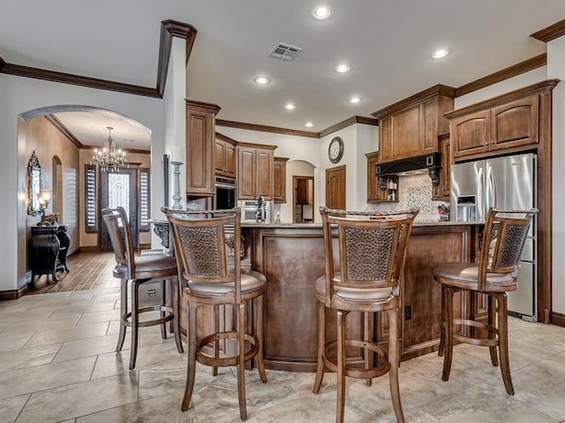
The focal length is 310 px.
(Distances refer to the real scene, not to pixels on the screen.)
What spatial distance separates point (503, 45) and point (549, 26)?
1.41 ft

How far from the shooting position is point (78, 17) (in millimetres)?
3048

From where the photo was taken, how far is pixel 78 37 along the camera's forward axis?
3.39 metres

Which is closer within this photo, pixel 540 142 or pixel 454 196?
pixel 540 142

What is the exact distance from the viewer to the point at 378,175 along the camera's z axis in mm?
5892

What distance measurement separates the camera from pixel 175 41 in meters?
3.21

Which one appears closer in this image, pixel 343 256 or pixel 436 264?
pixel 343 256

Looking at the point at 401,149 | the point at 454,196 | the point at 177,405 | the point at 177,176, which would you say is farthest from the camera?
the point at 401,149

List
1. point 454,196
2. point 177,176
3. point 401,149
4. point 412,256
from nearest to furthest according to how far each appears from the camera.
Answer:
point 412,256 → point 177,176 → point 454,196 → point 401,149

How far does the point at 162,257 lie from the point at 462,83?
4.78m

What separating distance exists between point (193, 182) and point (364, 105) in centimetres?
358

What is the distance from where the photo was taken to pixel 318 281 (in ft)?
6.02

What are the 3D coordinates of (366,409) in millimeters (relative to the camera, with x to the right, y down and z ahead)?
(479, 1125, 1745)

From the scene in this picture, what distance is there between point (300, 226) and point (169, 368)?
1.40 metres

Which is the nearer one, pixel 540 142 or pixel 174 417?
pixel 174 417

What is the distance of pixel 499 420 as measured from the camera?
1638 mm

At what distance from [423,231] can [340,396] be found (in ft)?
4.49

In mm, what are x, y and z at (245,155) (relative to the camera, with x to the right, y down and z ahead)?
(-738, -1116, 6177)

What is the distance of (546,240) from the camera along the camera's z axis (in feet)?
10.3

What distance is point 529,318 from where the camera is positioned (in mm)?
3203

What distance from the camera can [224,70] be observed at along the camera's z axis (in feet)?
13.8

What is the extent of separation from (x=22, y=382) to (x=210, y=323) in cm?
123

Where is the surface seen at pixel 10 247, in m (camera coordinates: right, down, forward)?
(-3.49, 0.46, 4.04)
